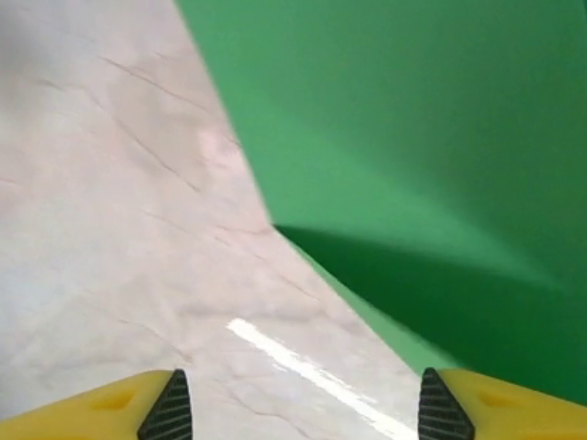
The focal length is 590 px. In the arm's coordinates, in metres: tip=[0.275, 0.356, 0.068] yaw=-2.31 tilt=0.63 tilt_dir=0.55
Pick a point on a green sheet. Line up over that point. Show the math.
Green sheet: pixel (442, 43)
Going straight down, the gripper lands at: (414, 295)
Gap right in the image ≈ 0.005 m
Gap up in the image ≈ 0.053 m
Image right, in the arm's axes = (cos(yaw), sin(yaw)) = (cos(-2.31), sin(-2.31)) = (-0.674, -0.739)
Image up, in the arm's axes = (-sin(yaw), cos(yaw)) = (0.739, -0.674)
Move = gap right × image right + gap up × image up = 0.005 × (-0.674, -0.739) + 0.053 × (0.739, -0.674) = (0.036, -0.039) m
New position = tip + move = (0.275, 0.356) + (0.036, -0.039) = (0.311, 0.317) m
Distance to move = √(0.036² + (-0.039)²) = 0.053 m
Lined up to begin with (within 0.02 m)? 0.053 ≥ 0.02, so no
